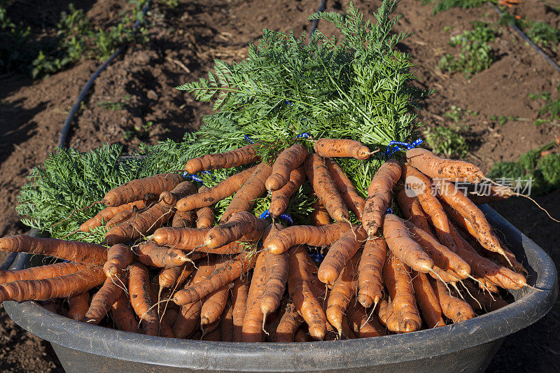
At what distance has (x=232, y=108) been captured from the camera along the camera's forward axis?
339 centimetres

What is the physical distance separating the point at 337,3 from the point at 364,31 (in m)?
6.22

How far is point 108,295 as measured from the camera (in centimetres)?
239

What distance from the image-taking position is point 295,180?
2.84 meters

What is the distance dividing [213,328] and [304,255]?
61cm

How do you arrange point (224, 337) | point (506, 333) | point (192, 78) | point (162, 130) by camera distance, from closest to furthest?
point (506, 333) < point (224, 337) < point (162, 130) < point (192, 78)

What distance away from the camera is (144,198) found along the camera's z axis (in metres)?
2.91

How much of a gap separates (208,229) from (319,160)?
32.5 inches

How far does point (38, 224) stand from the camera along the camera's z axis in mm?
3141

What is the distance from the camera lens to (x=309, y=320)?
2281mm

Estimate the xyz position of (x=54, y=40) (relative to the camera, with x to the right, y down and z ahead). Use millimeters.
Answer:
(-3502, -2277, 7434)

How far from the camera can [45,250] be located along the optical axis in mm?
2498

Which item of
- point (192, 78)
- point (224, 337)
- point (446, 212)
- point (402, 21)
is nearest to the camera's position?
point (224, 337)

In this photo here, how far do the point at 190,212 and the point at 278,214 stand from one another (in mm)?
614

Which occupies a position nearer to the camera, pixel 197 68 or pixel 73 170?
pixel 73 170

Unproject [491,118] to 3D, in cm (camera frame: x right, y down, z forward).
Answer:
(284, -91, 643)

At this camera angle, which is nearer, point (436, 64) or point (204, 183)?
point (204, 183)

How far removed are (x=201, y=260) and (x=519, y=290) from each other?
169 centimetres

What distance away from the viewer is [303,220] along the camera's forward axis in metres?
2.90

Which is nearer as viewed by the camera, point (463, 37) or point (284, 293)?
point (284, 293)

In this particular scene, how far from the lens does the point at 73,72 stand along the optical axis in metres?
6.73

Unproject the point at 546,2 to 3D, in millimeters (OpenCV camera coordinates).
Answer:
(5062, -3499, 9078)

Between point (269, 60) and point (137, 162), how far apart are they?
46.7 inches
